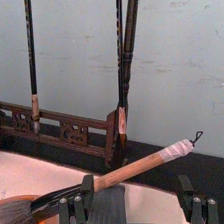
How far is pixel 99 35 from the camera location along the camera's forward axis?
1.427 feet

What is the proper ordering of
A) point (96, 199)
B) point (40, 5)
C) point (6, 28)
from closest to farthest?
point (96, 199) < point (40, 5) < point (6, 28)

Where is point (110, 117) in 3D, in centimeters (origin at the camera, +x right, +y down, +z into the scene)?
(-0.2, 0.9, 29.6)

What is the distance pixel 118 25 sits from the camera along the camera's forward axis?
24.7 cm

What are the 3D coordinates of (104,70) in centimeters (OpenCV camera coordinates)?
(-1.6, -8.9, 45.6)

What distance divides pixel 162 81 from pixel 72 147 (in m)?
0.221

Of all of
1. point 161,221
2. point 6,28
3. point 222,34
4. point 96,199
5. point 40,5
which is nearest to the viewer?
point 96,199

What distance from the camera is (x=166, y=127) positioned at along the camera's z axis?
1.474ft

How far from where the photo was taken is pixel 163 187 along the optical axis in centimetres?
33.4

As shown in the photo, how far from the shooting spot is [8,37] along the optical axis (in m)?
0.512

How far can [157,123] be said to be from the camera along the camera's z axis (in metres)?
0.454

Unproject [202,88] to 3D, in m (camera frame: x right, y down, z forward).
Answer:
(0.178, -0.045, 0.399)

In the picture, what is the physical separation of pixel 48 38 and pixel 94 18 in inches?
4.73

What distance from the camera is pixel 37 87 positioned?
531 millimetres

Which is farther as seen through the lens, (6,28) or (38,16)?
(6,28)

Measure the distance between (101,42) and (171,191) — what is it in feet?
1.042

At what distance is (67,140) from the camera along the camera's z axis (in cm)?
34.3

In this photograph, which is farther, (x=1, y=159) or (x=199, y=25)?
(x=1, y=159)

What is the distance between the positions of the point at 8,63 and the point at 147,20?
0.360 meters

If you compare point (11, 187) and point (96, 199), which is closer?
point (96, 199)

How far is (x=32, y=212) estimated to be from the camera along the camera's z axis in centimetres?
22.6

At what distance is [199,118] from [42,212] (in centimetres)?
33.5

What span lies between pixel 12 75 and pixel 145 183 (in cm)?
42.5
